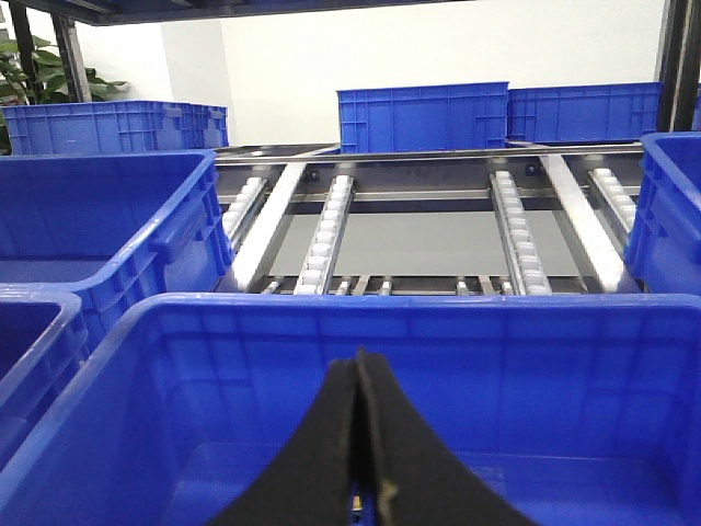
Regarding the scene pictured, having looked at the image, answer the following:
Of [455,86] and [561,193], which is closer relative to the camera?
[561,193]

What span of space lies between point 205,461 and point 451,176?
741 millimetres

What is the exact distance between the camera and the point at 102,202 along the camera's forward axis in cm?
77.1

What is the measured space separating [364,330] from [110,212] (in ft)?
1.711

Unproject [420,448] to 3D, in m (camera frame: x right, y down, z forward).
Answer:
(0.011, 0.029, 0.078)

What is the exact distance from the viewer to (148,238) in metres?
0.528

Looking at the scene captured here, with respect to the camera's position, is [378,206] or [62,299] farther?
[378,206]

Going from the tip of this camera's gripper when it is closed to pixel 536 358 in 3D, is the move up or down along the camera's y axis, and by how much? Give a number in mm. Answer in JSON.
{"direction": "down", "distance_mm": 50}

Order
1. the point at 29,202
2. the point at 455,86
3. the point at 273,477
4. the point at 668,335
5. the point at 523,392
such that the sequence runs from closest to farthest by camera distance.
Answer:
the point at 273,477, the point at 668,335, the point at 523,392, the point at 29,202, the point at 455,86

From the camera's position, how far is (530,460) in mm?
460

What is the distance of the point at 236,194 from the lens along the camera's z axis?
1096 millimetres

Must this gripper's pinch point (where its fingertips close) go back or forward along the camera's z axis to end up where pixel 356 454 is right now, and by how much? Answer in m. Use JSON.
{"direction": "back", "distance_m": 0.025}

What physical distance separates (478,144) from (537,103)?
1.391ft

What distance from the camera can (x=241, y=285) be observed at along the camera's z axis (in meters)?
0.707

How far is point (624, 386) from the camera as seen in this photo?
16.31 inches

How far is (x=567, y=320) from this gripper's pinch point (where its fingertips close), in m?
0.314

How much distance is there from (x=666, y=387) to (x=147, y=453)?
0.398 metres

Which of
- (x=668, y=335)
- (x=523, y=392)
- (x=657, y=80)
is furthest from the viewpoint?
(x=657, y=80)

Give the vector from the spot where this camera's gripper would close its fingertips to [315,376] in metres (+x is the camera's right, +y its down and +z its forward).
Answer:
(-0.028, 0.071, 0.326)

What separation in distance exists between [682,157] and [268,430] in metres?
0.569

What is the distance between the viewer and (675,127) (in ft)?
5.475

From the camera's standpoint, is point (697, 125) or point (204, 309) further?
point (697, 125)

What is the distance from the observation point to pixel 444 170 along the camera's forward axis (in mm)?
1053

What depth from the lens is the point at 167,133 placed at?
1.588m

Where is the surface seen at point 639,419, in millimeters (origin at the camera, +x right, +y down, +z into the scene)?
(230, 133, 429)

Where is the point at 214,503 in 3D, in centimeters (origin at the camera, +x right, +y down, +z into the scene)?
(-10.9, 20.8, 44.7)

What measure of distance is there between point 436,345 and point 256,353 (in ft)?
0.472
